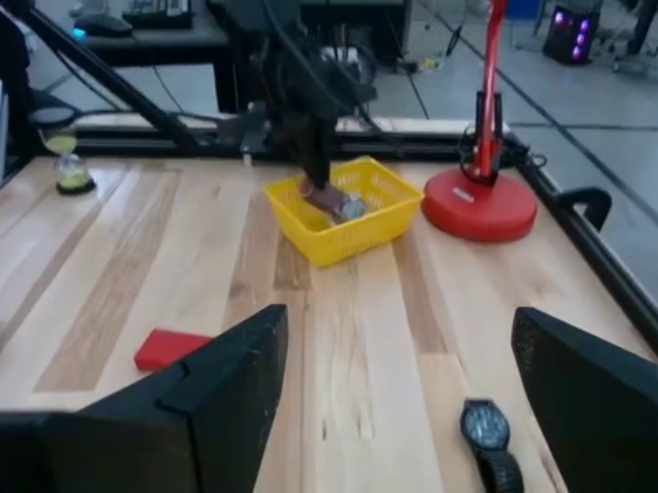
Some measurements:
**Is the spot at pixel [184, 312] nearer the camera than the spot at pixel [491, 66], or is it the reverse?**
The spot at pixel [184, 312].

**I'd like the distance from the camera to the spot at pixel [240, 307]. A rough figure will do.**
Approximately 439 mm.

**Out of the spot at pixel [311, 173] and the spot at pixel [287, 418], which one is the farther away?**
The spot at pixel [311, 173].

